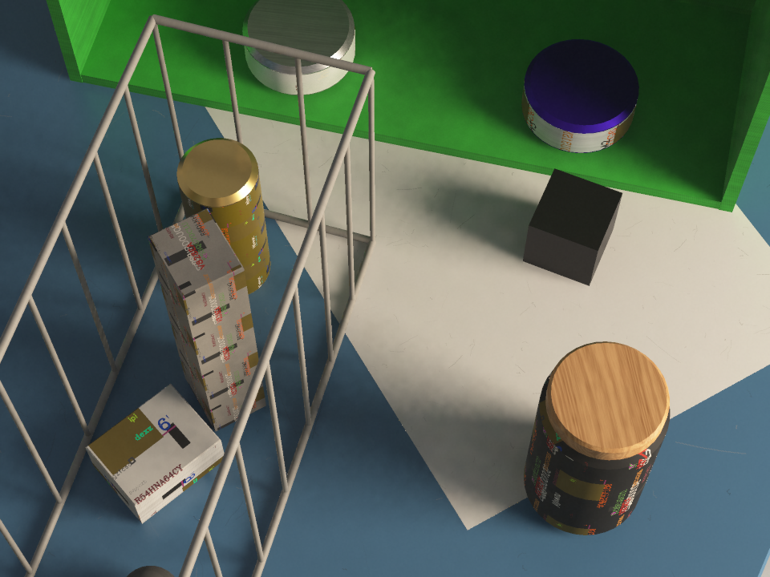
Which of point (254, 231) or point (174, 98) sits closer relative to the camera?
point (254, 231)

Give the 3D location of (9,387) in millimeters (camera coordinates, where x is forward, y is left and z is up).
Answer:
(1080, 261, -69)

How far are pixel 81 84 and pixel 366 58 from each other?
0.728 ft

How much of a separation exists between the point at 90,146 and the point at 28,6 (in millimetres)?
364

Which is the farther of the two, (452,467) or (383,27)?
(383,27)

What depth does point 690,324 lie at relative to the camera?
1.103 m

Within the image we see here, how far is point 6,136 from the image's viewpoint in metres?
1.178

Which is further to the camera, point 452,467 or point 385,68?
point 385,68

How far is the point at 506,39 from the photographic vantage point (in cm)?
120.9

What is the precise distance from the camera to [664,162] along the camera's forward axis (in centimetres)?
115.6

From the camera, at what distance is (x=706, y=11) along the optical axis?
122.3 centimetres

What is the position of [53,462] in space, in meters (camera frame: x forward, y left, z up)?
(1.053, 0.225, -0.118)

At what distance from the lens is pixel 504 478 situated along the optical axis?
41.28 inches

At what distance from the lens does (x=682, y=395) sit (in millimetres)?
1078

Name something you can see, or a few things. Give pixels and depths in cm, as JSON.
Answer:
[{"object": "jar", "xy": [596, 437], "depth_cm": 90.8}]

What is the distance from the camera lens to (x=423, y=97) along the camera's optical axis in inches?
46.59

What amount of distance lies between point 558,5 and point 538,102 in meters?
0.125

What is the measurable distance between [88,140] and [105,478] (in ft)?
0.911
